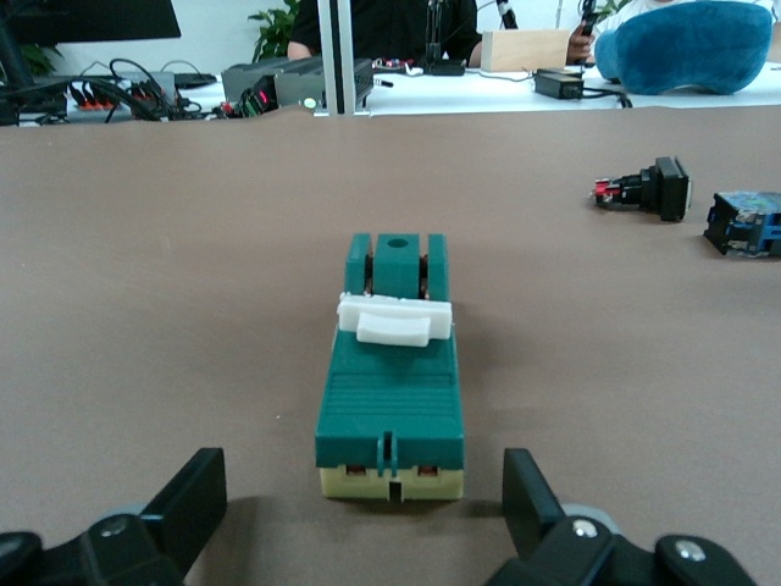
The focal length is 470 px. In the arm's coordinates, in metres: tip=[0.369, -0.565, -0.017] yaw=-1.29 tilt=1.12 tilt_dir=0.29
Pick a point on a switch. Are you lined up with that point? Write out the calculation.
Switch: pixel (391, 391)
Spot straight below the gripper: (364, 477)
Gap right in the picture ≈ 0.011 m
Gap up in the picture ≈ 0.002 m
Picture right, in the arm's axes = (cos(yaw), sin(yaw)) = (cos(-1.29), sin(-1.29)) = (0.277, -0.961)
Picture up, in the arm's axes = (-sin(yaw), cos(yaw)) = (0.961, 0.277)
Move = gap right · picture right + gap up · picture up = 0.011 · (0.277, -0.961) + 0.002 · (0.961, 0.277) = (0.005, -0.010) m
Goal = tip + move = (0.369, -0.565) + (0.005, -0.010) = (0.374, -0.575) m
Distance to move = √(0.005² + (-0.010)²) = 0.011 m
Lined up (within 0.02 m)? 0.011 < 0.02, so yes
